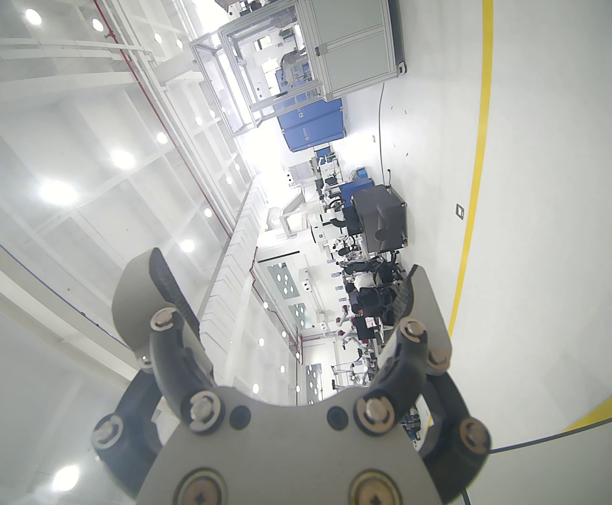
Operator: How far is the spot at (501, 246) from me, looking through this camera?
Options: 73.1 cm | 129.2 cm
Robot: 129.2 cm
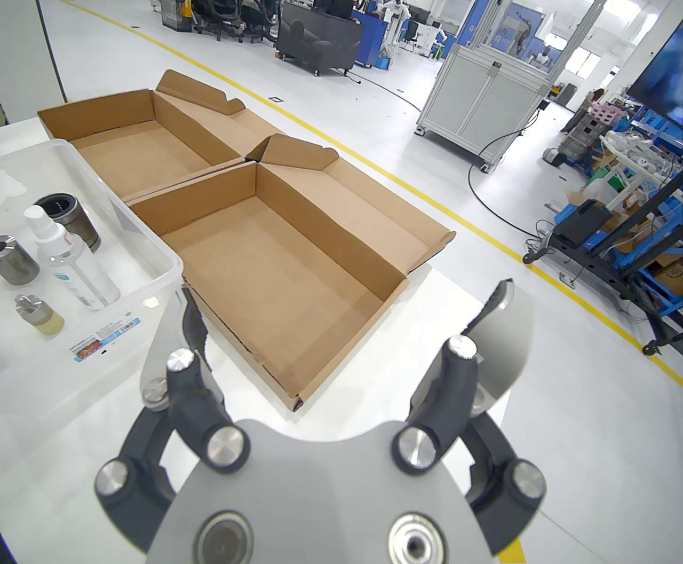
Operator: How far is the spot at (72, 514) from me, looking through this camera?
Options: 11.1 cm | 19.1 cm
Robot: 19.1 cm
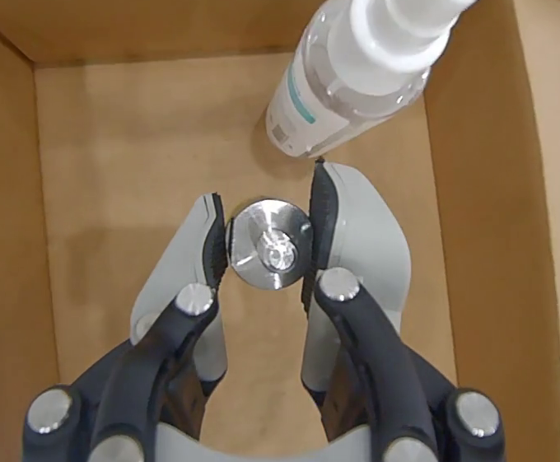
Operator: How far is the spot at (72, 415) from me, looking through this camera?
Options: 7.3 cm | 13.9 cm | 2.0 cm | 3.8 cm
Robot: 7.3 cm
